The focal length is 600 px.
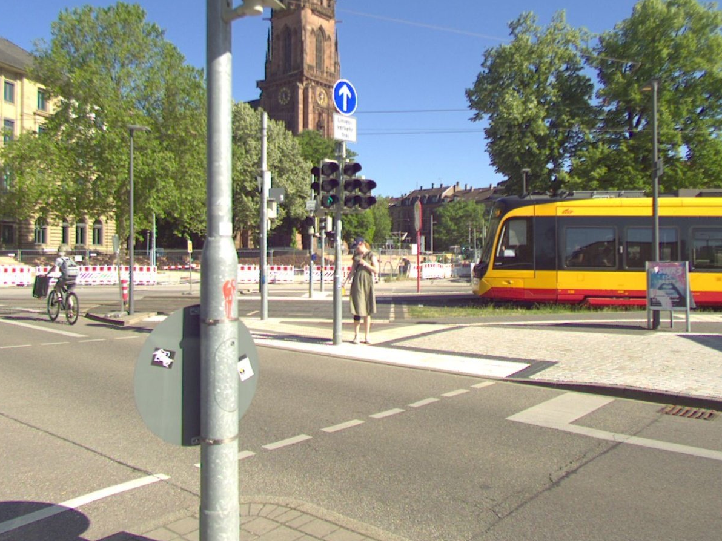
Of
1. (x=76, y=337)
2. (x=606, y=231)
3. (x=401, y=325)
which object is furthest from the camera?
(x=606, y=231)

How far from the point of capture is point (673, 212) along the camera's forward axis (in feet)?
58.8

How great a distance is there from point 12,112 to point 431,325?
58938mm

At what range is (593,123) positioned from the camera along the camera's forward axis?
2023 inches

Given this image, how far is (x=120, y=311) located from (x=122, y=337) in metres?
6.37

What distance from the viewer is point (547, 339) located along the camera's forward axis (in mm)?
10809

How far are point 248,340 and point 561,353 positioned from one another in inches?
218

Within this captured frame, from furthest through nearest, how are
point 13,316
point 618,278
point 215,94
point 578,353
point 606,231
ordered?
point 606,231, point 618,278, point 13,316, point 578,353, point 215,94

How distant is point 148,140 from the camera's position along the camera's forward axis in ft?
140

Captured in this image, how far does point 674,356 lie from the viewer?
894 cm

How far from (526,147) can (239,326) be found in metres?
37.8

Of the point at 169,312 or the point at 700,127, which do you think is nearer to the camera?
the point at 169,312

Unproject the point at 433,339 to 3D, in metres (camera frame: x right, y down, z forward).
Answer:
(1.30, 1.23, 11.22)

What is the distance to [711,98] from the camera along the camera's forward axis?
44.2 meters

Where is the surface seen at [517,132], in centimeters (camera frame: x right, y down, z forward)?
(1143, -990, 4476)

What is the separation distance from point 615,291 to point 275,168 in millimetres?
43558

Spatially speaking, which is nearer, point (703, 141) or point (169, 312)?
point (169, 312)

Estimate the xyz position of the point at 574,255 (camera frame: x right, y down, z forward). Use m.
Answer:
(6.29, -0.45, 18.34)

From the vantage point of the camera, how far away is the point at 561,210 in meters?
18.1

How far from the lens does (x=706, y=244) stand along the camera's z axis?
20.0 m

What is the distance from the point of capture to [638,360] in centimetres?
861

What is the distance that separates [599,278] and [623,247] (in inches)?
42.6

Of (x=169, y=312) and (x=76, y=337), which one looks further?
(x=169, y=312)
